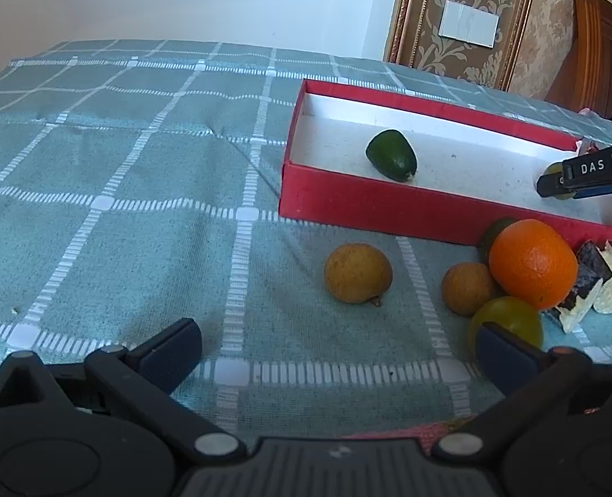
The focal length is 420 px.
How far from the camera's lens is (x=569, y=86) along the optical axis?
0.99m

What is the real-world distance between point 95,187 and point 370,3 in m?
0.84

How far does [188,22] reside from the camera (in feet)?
2.43

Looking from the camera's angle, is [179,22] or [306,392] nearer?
[306,392]

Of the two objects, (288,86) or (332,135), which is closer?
(332,135)

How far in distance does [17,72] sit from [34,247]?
1.312ft

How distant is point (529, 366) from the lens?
97mm

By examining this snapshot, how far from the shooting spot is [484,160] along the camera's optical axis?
0.35 meters

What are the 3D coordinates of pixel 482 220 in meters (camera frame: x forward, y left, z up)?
(0.222, -0.100, 0.015)

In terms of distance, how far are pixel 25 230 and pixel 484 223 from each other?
259mm

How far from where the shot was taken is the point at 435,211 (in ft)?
0.72

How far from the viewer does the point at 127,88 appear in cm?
38.5

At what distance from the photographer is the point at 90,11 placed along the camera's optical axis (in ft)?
2.15

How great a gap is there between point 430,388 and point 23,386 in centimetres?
14.1

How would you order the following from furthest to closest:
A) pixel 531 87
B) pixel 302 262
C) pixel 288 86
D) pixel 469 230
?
pixel 531 87 → pixel 288 86 → pixel 469 230 → pixel 302 262

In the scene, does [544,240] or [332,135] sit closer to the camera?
[544,240]

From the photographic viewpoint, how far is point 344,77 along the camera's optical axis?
489mm

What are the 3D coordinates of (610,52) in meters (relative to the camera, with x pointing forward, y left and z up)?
(0.952, -0.965, 0.618)

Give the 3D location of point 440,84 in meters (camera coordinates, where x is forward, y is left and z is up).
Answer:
(0.600, -0.212, 0.259)

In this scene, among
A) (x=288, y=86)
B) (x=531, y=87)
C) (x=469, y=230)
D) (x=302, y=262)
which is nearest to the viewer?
(x=302, y=262)

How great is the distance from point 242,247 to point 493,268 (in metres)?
0.12

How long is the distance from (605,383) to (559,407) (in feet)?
0.06

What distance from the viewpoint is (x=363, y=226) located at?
234 millimetres
